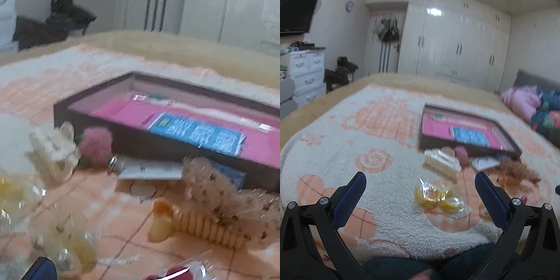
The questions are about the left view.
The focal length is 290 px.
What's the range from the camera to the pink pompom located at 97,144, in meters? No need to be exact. 0.27 m
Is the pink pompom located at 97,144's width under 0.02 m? No
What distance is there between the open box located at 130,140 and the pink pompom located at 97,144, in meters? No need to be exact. 0.04 m
